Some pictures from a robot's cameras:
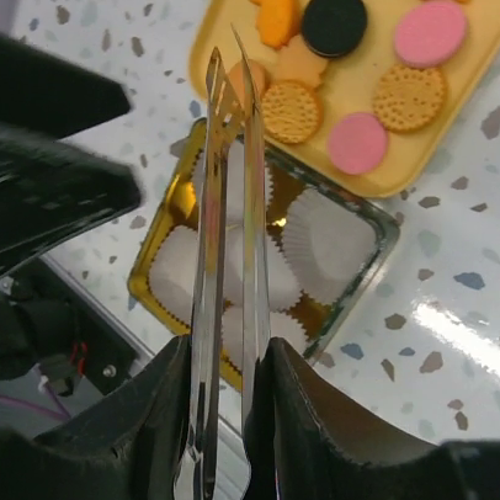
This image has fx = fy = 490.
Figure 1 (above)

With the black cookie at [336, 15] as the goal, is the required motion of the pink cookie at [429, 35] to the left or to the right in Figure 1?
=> Left
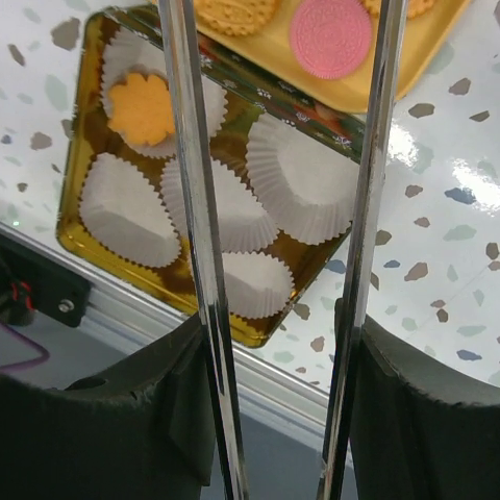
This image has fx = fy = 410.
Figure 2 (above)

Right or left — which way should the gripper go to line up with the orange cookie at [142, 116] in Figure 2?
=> Left
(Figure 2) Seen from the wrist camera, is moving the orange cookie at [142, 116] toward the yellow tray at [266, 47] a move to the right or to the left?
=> Right
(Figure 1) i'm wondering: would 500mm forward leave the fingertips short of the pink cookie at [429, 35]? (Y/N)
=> N
